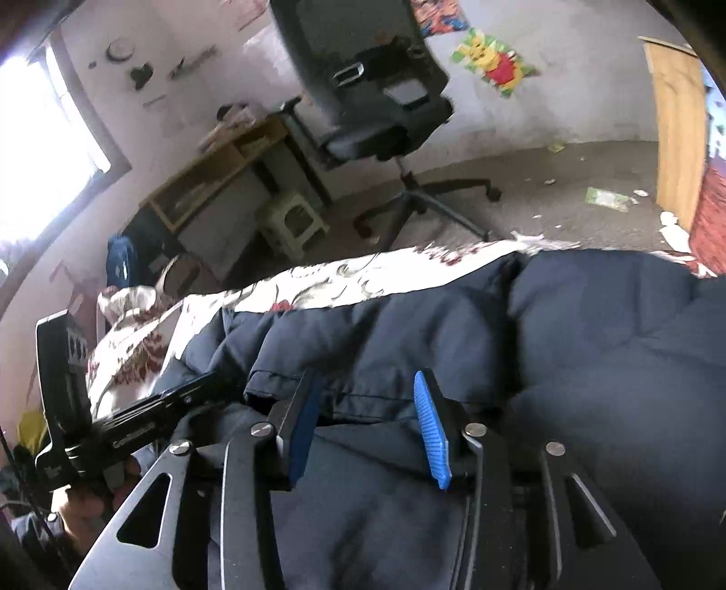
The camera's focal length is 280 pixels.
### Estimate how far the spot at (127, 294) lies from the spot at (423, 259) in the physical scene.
73.0 cm.

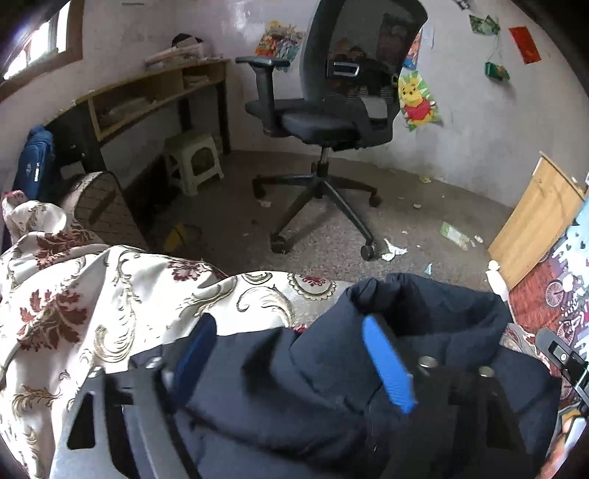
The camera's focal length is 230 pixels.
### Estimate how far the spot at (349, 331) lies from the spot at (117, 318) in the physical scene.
27.3 cm.

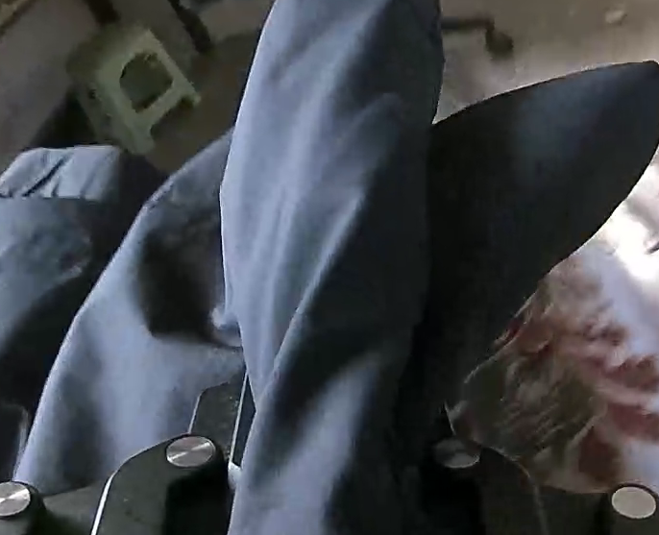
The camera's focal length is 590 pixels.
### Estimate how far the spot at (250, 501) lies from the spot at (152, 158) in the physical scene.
160.3 cm.

